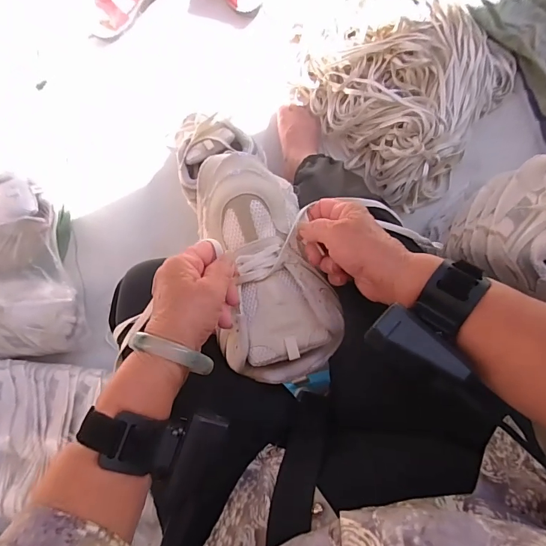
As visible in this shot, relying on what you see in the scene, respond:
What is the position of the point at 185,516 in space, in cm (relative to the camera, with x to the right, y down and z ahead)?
(-7.5, 21.0, 32.5)

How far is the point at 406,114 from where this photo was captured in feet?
2.297

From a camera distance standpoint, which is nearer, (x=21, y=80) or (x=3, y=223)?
(x=3, y=223)

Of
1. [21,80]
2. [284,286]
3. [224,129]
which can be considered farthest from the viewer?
[21,80]

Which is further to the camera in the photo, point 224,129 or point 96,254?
point 96,254

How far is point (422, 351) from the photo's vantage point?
262 millimetres

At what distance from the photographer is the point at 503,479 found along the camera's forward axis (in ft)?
0.893

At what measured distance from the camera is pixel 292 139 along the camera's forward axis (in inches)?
29.96

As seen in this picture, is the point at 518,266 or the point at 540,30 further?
the point at 540,30

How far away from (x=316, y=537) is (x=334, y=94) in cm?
77.1

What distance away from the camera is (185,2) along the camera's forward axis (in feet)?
2.884

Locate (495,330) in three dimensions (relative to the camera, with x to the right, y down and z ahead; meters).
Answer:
(0.152, 0.040, 0.262)

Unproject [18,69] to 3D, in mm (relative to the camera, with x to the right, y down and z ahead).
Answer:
(-557, -445, 880)

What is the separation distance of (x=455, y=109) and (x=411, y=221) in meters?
0.210

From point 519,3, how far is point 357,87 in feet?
1.200

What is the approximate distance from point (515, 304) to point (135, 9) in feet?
3.178

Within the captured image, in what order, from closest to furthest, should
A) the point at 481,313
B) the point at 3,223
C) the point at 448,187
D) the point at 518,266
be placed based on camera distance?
the point at 481,313 → the point at 518,266 → the point at 3,223 → the point at 448,187

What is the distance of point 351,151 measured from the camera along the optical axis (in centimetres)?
78.6

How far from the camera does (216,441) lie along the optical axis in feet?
1.170

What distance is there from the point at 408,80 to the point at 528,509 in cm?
71.6

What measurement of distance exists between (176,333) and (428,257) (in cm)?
19.8

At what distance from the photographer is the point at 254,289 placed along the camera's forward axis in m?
0.374

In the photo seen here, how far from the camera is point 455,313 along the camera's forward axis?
10.79 inches
